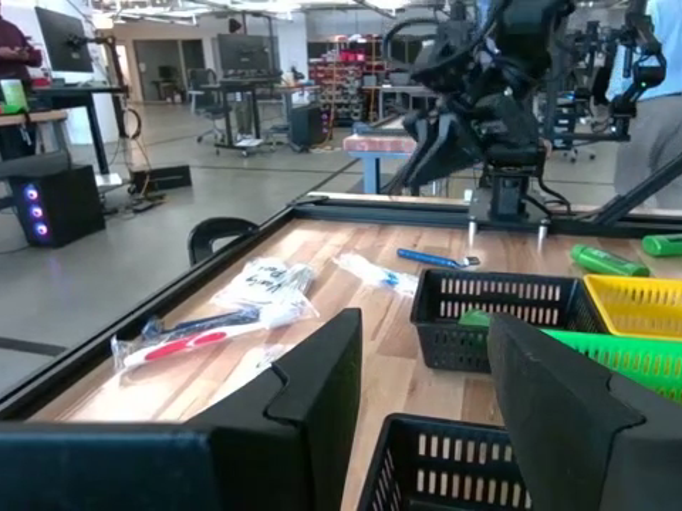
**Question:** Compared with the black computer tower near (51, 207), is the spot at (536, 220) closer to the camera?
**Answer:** yes

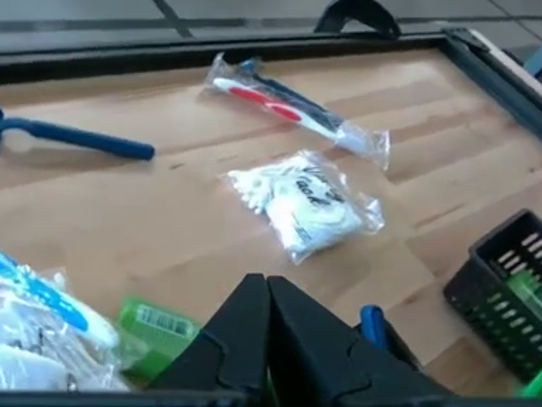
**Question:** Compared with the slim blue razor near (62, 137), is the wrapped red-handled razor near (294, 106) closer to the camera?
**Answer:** no

